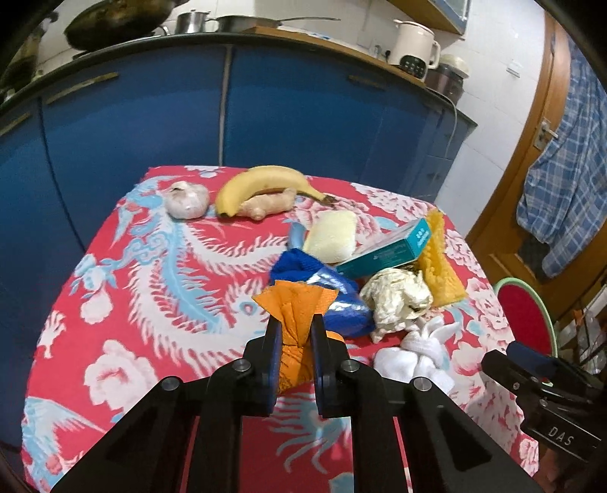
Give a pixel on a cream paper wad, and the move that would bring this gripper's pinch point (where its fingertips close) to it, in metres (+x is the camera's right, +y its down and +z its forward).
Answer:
[394, 299], offset (0.067, -0.007, 0.021)

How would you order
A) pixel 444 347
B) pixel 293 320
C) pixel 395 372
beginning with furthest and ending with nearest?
1. pixel 444 347
2. pixel 395 372
3. pixel 293 320

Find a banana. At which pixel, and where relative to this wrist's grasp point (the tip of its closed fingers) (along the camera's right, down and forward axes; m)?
(265,182), offset (-0.044, -0.139, 0.172)

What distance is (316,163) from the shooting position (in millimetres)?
613

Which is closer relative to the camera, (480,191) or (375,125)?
(375,125)

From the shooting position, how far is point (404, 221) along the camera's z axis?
1.120 ft

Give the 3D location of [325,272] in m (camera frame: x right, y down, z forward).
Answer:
(0.022, 0.011, 0.189)

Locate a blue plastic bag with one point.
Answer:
[338, 303]

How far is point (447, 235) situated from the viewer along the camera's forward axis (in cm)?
34.6

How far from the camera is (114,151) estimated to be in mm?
310

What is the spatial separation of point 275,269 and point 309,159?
48.0 cm

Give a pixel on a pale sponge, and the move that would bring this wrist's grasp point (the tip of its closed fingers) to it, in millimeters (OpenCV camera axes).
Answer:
(329, 235), offset (31, -58, 96)

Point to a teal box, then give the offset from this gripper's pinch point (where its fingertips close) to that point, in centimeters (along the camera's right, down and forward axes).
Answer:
(387, 250), offset (6.9, -4.2, 4.2)

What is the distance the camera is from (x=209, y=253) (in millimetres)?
228

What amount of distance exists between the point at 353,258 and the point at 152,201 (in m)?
0.272

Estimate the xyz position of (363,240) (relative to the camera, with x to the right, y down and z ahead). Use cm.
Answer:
(8.1, -2.3, 28.4)

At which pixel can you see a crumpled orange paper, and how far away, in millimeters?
(294,303), 116 millimeters

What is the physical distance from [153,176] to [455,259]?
0.508 meters

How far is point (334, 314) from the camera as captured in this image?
169 mm

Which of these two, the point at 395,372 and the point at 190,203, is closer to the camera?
the point at 395,372

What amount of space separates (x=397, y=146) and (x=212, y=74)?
2.147ft

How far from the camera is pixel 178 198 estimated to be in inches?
9.32

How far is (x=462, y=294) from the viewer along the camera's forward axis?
0.231 metres
